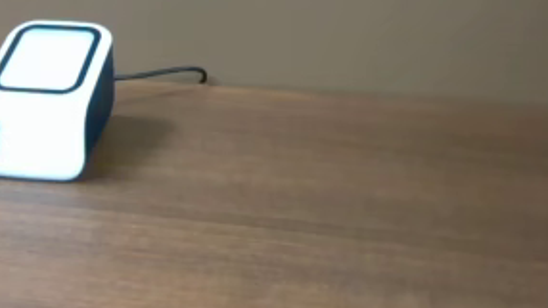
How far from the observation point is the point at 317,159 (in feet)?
1.666

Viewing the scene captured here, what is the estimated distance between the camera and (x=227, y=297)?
0.367 meters

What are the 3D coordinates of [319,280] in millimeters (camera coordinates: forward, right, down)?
(384, 27, 76)

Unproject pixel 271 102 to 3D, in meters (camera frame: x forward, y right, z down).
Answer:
(0.599, -0.003, -0.050)

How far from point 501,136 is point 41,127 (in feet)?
1.261

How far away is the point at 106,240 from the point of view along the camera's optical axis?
1.335ft

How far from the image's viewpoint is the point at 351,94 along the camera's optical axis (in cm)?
62.0

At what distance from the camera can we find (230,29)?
609 mm

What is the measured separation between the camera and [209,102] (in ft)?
1.948

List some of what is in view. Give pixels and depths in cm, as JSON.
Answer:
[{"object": "white barcode scanner", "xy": [43, 100], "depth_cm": 44.4}]

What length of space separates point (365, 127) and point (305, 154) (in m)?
0.078

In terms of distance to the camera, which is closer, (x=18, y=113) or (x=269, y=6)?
(x=18, y=113)

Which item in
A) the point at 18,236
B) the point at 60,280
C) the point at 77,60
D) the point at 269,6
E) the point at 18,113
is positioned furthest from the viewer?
the point at 269,6

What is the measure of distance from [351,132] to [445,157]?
0.082 metres

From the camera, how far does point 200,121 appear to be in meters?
0.557

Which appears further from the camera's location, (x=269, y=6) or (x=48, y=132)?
(x=269, y=6)

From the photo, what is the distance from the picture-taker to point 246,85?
0.635 metres

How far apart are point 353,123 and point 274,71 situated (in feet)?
0.360
